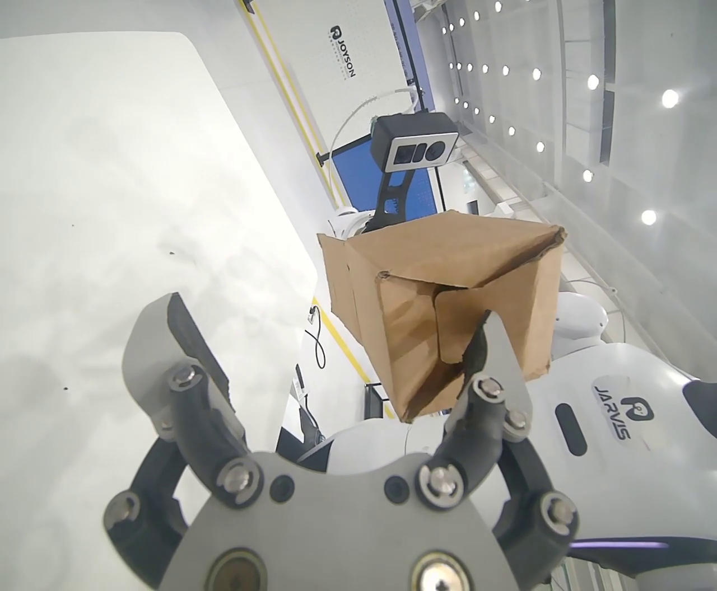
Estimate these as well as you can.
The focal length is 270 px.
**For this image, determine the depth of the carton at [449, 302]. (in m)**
0.11

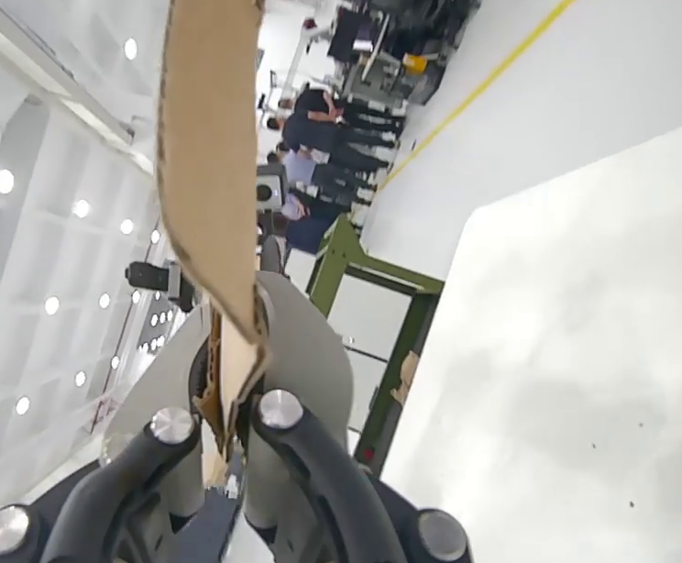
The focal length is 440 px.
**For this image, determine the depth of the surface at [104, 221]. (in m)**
5.32

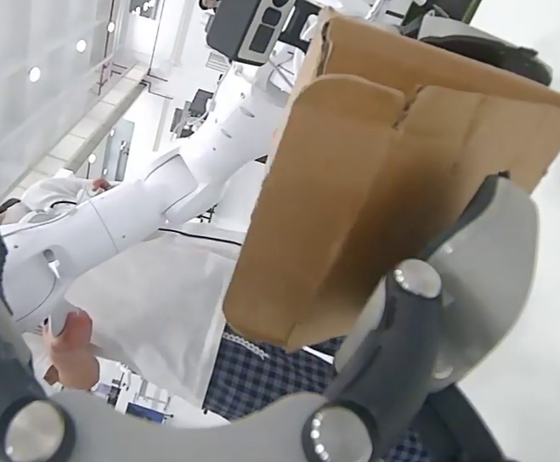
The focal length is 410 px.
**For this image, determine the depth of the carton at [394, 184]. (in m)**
0.12

